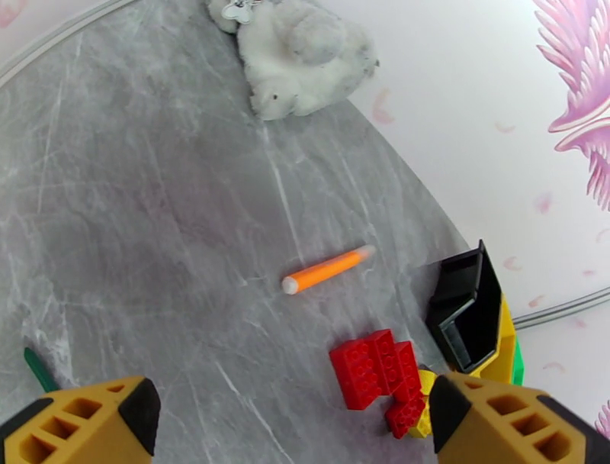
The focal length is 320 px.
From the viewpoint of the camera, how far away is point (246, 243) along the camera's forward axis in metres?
0.261

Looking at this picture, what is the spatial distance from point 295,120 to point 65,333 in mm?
314

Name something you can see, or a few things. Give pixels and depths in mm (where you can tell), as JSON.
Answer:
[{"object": "black bin", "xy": [466, 314]}, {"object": "red legos", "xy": [377, 370], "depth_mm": 292}, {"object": "orange marker pen", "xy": [329, 269], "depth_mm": 296}]

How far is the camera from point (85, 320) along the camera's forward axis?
162 mm

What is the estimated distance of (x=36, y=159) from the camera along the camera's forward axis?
0.527 ft

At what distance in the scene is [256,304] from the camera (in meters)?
0.250

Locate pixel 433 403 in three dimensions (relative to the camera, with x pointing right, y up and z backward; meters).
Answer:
(0.045, -0.054, -0.088)

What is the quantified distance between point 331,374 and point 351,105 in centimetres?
37.6

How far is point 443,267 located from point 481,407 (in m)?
0.462

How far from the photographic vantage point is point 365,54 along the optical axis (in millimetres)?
282

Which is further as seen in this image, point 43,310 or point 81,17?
point 81,17

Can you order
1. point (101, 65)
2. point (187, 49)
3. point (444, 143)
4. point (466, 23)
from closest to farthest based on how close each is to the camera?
point (101, 65) → point (187, 49) → point (466, 23) → point (444, 143)

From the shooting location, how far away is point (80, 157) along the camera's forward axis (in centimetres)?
18.5

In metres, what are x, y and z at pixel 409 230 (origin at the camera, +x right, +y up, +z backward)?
(0.165, 0.012, -0.449)

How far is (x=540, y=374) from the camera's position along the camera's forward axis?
2.086 feet

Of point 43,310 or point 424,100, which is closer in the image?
point 43,310

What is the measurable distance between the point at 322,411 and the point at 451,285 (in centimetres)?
28.1

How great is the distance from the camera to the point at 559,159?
0.392 metres
